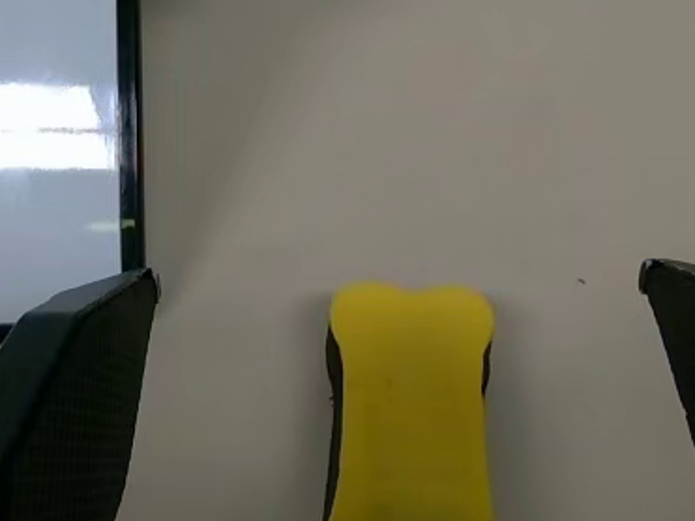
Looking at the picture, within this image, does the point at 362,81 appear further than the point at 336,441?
Yes

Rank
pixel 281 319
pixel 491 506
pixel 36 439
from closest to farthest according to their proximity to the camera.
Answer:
pixel 36 439, pixel 491 506, pixel 281 319

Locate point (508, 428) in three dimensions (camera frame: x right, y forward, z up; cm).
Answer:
(3.9, 18.1, -4.0)

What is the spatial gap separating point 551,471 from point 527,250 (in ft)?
0.211

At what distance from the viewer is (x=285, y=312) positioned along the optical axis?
19.5cm

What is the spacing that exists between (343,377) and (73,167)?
8.4 cm

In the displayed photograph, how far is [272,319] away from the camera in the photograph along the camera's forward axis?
19.4 cm

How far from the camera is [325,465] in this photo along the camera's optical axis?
174 mm

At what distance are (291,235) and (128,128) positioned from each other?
5.3 centimetres

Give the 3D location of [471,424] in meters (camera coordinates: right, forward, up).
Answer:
(0.027, 0.164, -0.036)

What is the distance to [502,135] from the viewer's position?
228mm

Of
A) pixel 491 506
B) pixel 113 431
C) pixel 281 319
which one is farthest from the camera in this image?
pixel 281 319

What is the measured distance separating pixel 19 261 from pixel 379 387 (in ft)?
0.305

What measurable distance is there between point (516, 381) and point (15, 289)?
0.413ft

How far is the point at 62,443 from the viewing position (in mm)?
70

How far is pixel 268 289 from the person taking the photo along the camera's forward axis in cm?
19.8

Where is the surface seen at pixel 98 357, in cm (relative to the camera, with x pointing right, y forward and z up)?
(-2.7, 8.0, -1.0)

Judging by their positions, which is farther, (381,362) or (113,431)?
(381,362)

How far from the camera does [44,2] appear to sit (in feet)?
0.588

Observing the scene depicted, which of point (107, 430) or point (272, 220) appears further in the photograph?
point (272, 220)

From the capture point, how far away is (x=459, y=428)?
163 millimetres

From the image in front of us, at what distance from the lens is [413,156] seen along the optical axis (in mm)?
221

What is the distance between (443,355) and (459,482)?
2.9 cm
